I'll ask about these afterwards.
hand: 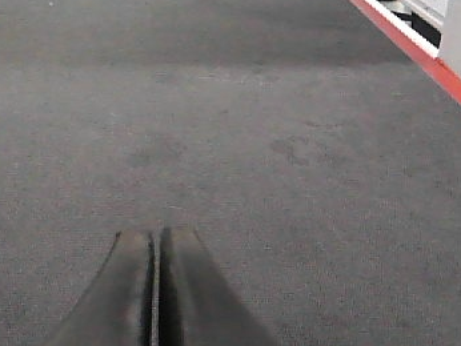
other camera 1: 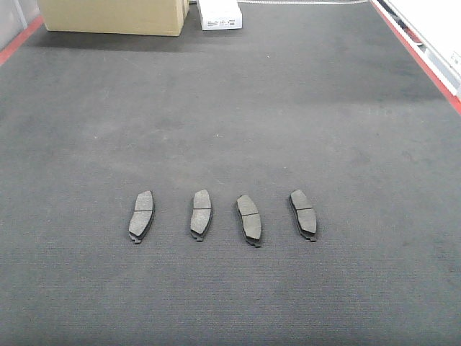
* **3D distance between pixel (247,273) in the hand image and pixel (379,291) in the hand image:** 3.0 inches
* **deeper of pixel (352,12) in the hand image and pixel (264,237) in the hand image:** Pixel (352,12) in the hand image
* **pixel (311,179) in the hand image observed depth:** 20.6 inches
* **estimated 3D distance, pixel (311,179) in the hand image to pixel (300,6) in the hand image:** 20.9 inches
